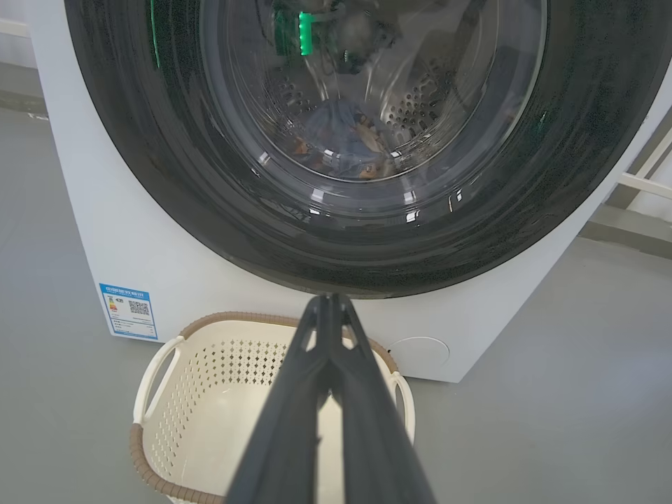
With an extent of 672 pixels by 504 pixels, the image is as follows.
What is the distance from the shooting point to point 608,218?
1291mm

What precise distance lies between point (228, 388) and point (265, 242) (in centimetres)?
27.7

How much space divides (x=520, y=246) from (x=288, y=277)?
0.258 metres

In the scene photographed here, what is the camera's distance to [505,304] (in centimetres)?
47.3

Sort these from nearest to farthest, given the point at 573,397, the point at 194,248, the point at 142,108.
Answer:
the point at 142,108
the point at 194,248
the point at 573,397

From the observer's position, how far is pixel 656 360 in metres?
0.795

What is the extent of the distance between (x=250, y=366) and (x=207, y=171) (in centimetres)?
30.6

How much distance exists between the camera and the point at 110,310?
1.614 feet

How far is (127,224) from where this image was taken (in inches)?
15.48

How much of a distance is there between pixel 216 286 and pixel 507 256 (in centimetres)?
36.0

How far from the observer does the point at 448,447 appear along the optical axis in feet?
1.721

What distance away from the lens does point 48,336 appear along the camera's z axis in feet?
1.722

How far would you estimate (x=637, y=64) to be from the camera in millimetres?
249

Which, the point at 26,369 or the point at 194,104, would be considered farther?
the point at 26,369

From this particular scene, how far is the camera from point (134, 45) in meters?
0.263

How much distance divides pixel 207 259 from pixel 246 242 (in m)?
0.085

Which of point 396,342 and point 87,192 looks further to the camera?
point 396,342

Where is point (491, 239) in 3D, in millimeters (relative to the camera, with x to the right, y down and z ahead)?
(165, -13, 357)

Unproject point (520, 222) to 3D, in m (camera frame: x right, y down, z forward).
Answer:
(0.189, -0.030, 0.343)

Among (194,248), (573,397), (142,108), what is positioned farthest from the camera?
(573,397)

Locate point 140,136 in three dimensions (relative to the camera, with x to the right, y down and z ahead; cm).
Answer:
(-17.6, -10.4, 30.2)

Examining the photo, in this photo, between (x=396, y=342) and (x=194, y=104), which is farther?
(x=396, y=342)

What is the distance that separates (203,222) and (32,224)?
551 mm
